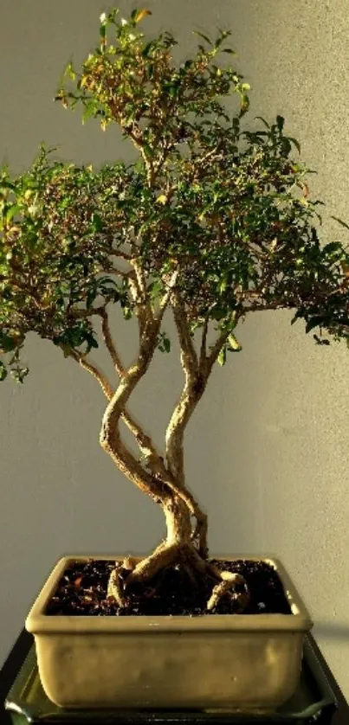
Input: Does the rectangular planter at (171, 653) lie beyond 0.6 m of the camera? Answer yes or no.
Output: Yes.
